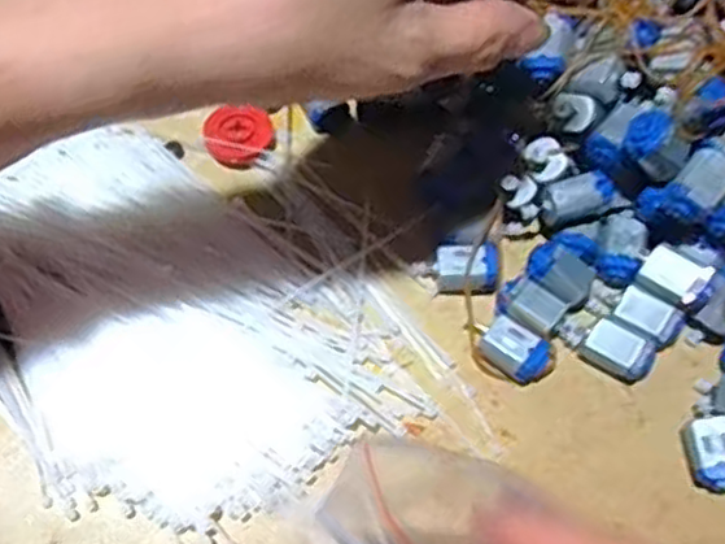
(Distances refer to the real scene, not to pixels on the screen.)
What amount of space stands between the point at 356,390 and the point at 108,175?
0.148 metres

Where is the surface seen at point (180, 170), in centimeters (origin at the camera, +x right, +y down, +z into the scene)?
(-8.6, -4.7, 38.4)

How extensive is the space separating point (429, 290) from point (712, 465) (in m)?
0.130

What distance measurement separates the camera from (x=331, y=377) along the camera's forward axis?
0.351 metres

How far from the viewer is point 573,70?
37.4 centimetres

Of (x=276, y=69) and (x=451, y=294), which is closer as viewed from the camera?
(x=276, y=69)

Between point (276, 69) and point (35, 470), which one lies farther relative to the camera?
point (35, 470)

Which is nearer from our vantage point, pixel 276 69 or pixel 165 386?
pixel 276 69

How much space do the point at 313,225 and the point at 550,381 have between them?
123 millimetres

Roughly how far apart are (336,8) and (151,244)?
0.539ft

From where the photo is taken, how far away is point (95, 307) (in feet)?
1.139

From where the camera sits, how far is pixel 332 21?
239mm

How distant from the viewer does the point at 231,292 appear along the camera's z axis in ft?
1.181

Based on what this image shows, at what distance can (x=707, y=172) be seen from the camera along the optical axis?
352mm

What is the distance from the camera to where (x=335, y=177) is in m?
0.398

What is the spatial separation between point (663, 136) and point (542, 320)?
3.33 inches

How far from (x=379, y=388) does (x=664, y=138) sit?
149mm

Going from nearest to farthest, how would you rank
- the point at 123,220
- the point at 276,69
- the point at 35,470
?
the point at 276,69 < the point at 35,470 < the point at 123,220

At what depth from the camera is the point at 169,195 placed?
37.6 centimetres

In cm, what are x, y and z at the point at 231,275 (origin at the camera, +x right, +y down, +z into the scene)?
(-5.9, 0.2, 36.4)

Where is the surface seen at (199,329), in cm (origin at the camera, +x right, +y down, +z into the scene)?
(-7.1, 2.4, 35.0)

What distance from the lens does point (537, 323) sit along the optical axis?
0.362m

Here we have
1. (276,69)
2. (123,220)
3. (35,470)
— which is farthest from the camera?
(123,220)
